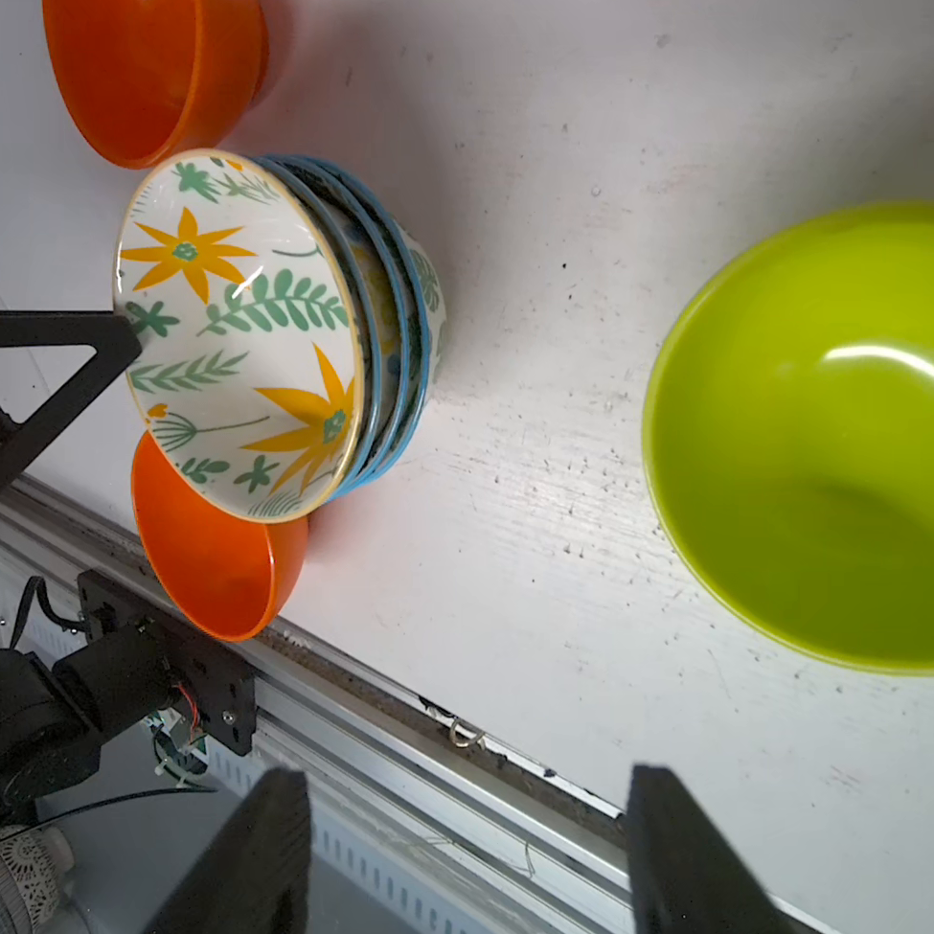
Align with the lime green bowl at pixel (919, 435): left or right?

right

I need the approach-axis distance from the fingertips to the orange bowl at pixel (152, 20). Use inches. No need to be exact.

11

For alignment with the orange bowl at pixel (152, 20), how should the TCP move across and up or down in its own frame (inches)? No need to be exact. Use signs: + is right and down.

[-6, -5]

